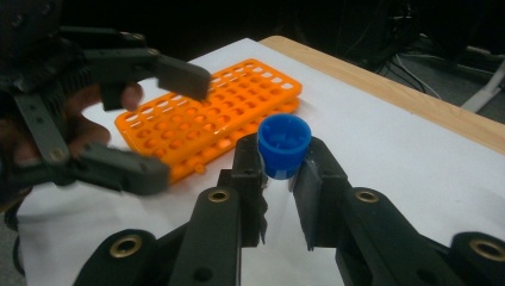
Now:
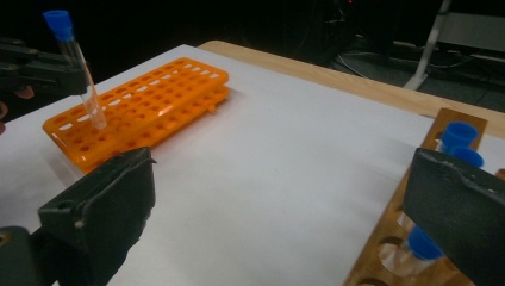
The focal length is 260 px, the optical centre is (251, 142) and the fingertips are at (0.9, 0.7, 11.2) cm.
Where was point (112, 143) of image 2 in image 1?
[183, 152]
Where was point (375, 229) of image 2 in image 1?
out of view
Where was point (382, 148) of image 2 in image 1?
[474, 200]
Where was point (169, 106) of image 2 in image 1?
[241, 117]
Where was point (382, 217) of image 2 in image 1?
out of view
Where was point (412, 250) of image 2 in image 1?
out of view
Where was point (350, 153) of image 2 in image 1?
[437, 201]
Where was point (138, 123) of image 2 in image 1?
[209, 132]
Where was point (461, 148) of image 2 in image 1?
out of view
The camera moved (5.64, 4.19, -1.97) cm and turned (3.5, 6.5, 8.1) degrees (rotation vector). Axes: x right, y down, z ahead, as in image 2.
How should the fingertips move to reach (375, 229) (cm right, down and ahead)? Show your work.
Same point in image 1: out of view, so can't triangulate
Estimated depth: about 15.8 cm
Right of the camera = (x - centre x) * depth / focal length = (375 - 251) * 15.8 / 260 = 7.5 cm
Down from the camera = (y - centre y) * depth / focal length = (229 - 142) * 15.8 / 260 = 5.3 cm
From the fingertips = (right, down, depth) - fingertips = (7.5, 5.3, 15.8) - (0.9, 0.7, 11.2) = (6.6, 4.6, 4.6) cm
Would closing now pinch that exact spot? no
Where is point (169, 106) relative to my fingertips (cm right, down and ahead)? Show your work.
Same point in image 1: (241, 117)
Lens distortion: small
Without the rotation = (241, 117) rotated by (-3.5, -6.5, -8.1) degrees = (209, 136)
Disparity in x = 209 - 169 = 40 px
Pixels from centre = 209 - 251 = -42 px
Depth = (focal length * move right - pixels from centre * move ahead) / disparity = (260 * 5.64 - (-42) * (-1.97)) / 40 = (1466.4 - 82.74) / 40 = 1383.66 / 40 = 34.6 cm
Right of the camera = (x - centre x) * depth / focal length = (169 - 251) * 34.6 / 260 = -10.9 cm
Down from the camera = (y - centre y) * depth / focal length = (106 - 142) * 34.6 / 260 = -4.8 cm
From the fingertips = (right, down, depth) - fingertips = (-10.9, -4.8, 34.6) - (0.9, 0.7, 11.2) = (-11.8, -5.5, 23.4) cm
Would closing now pinch that exact spot? no
